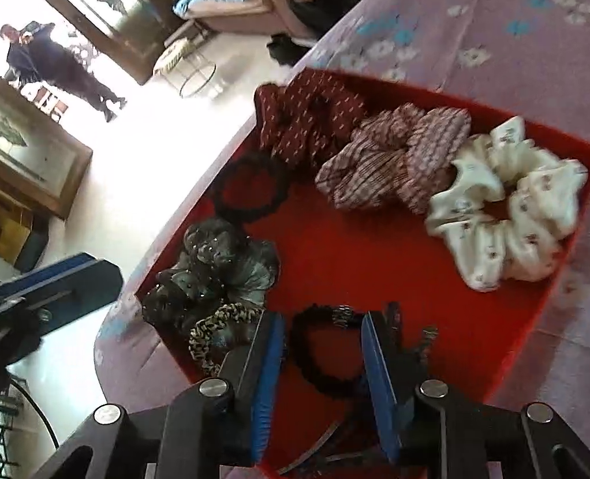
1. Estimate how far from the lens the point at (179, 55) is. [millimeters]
~2042 millimeters
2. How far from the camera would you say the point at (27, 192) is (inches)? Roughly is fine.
~95 inches
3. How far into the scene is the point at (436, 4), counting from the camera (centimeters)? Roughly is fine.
~28 centimeters
